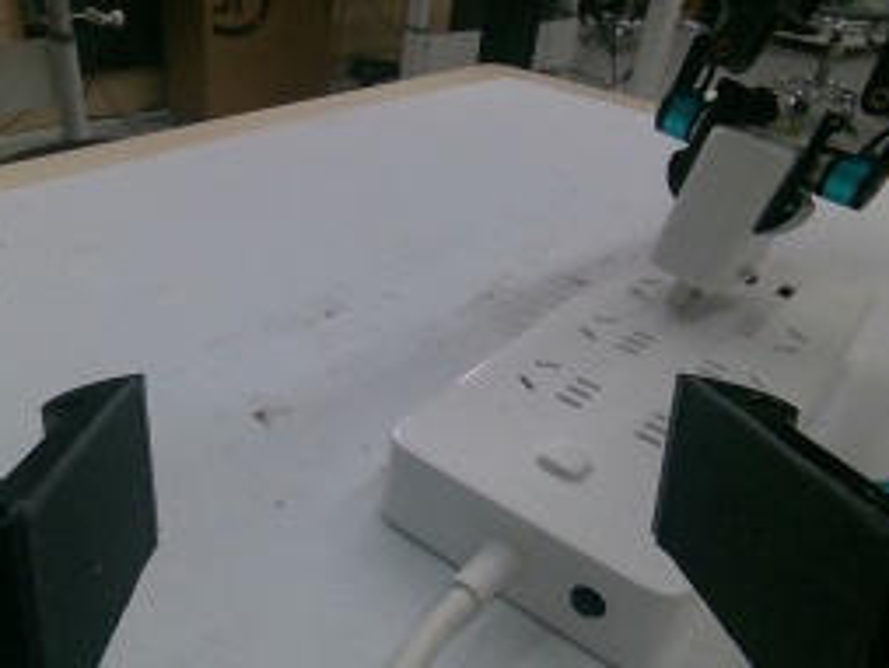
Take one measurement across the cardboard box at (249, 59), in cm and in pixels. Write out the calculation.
Real size ≈ 58.1 cm
Edge pixels: (166, 59), (330, 59)
Apparent size = 330 - 166 = 164 px
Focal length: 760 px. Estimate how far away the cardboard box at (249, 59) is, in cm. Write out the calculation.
Distance from the camera = focal length × real size / apparent size = 760 × 58.1 / 164 = 269.2 cm
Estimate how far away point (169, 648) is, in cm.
18.9
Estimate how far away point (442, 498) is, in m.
0.205
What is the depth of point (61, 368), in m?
0.281
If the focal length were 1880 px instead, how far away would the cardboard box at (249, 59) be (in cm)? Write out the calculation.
Distance from the camera = focal length × real size / apparent size = 1880 × 58.1 / 164 = 666.0 cm
